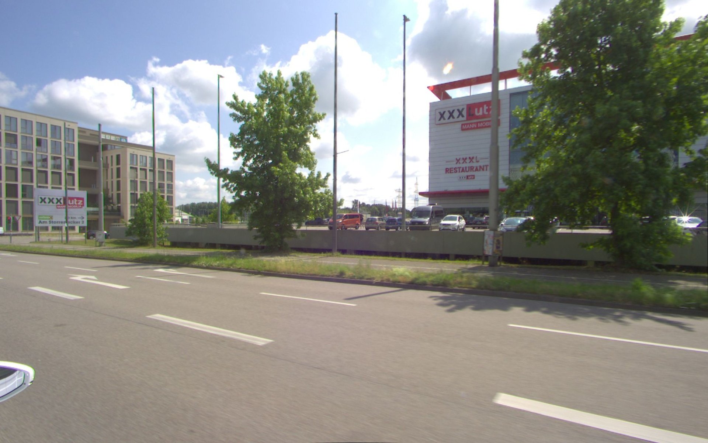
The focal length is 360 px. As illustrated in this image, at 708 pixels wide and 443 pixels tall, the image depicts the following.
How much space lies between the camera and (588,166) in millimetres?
11655

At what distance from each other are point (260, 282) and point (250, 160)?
38.7 feet

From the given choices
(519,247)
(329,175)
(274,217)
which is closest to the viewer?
(519,247)

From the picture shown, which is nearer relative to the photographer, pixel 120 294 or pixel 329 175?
pixel 120 294

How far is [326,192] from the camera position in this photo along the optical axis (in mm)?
20001

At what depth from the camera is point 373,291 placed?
9.28 m

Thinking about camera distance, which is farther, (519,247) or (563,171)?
(519,247)

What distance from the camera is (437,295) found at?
8.79 metres

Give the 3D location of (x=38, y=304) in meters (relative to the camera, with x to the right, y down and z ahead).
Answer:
(-6.46, 1.49, 7.41)

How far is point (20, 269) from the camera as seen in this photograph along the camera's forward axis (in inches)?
539

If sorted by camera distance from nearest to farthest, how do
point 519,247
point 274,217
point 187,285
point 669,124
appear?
1. point 187,285
2. point 669,124
3. point 519,247
4. point 274,217

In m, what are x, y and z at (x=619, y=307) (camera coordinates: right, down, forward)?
(5.43, 1.56, 7.42)

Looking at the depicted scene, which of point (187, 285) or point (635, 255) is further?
point (635, 255)

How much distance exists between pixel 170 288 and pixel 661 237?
49.6 ft

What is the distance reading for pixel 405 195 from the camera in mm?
22631

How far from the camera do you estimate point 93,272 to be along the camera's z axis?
1285cm

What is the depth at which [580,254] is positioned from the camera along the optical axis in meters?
17.5

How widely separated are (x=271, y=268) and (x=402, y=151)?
12.8 meters

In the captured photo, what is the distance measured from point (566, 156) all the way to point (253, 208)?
1609 centimetres

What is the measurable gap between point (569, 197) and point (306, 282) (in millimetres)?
8039

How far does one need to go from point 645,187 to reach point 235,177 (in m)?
16.8

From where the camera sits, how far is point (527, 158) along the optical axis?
14.6 metres

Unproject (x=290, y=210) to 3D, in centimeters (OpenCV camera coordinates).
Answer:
(-359, -96, 2043)
